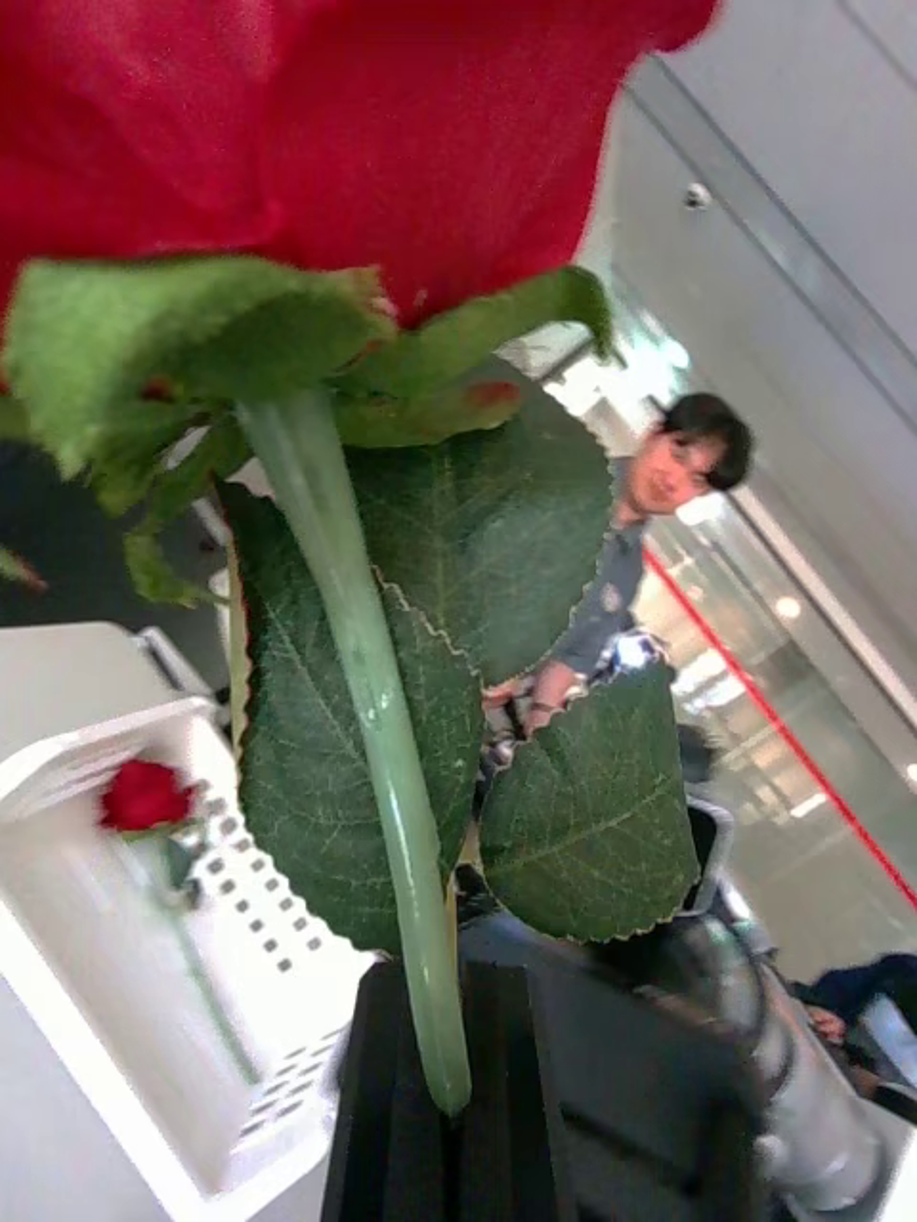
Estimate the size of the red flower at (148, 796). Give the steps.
Physical size ≈ 8.1 cm
Edge pixels: (104, 796), (191, 796)
Size in the image = 191 − 104 = 87 px
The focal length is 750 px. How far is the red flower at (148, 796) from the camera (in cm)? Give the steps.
Distance from the camera = focal length × physical size ÷ size in the image = 750 × 8.1 ÷ 87 = 69.8 cm
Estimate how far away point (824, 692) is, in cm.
551.2
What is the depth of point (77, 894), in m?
0.642
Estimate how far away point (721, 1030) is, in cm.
23.0
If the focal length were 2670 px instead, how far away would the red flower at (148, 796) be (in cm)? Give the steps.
Distance from the camera = focal length × physical size ÷ size in the image = 2670 × 8.1 ÷ 87 = 248.6 cm
